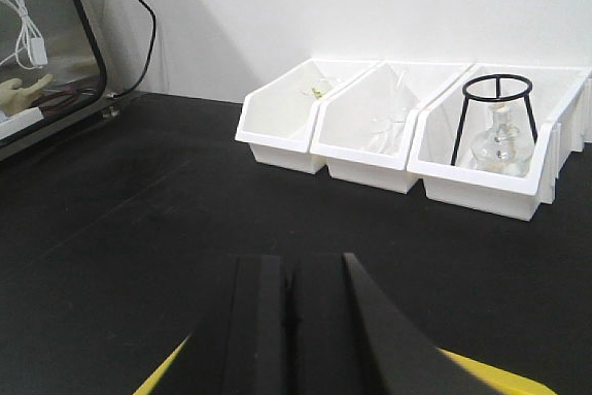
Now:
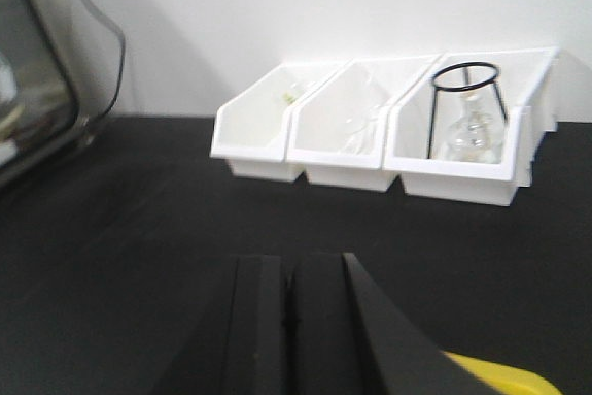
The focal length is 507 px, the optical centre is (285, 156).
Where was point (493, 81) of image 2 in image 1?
[524, 96]
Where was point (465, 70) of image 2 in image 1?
[497, 82]
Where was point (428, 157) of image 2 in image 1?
[452, 164]
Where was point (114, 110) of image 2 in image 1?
[141, 87]
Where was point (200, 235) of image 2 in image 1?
[218, 218]
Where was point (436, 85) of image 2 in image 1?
[466, 93]
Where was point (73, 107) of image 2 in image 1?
[101, 80]
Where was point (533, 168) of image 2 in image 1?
[557, 186]
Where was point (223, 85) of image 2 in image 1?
[252, 72]
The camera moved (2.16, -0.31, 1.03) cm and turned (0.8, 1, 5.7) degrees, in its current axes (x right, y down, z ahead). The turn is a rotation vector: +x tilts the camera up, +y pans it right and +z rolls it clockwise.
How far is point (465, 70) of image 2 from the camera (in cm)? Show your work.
Match in image 1: (497, 82)
Lens distortion: small
Corrected for the turn = (497, 82) rotated by (-0.8, -1, -5.7) degrees = (478, 70)
Disparity in x = 478 − 465 = 13 px
Pixels from centre = 478 − 285 = 193 px
Depth = (focal length × move right − pixels from centre × move ahead) / disparity = (507 × 2.16 − 193 × 1.03) / 13 = (1095.12 − 198.79) / 13 = 896.33 / 13 = 68.9 cm
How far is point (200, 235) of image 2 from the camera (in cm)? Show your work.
Match in image 1: (218, 218)
Lens distortion: small
Corrected for the turn = (218, 218) rotated by (-0.8, -1, -5.7) degrees = (216, 232)
Disparity in x = 216 − 200 = 16 px
Pixels from centre = 216 − 285 = -69 px
Depth = (focal length × move right − pixels from centre × move ahead) / disparity = (507 × 2.16 − (-69) × 1.03) / 16 = (1095.12 − (-71.07)) / 16 = 1166.19 / 16 = 72.9 cm
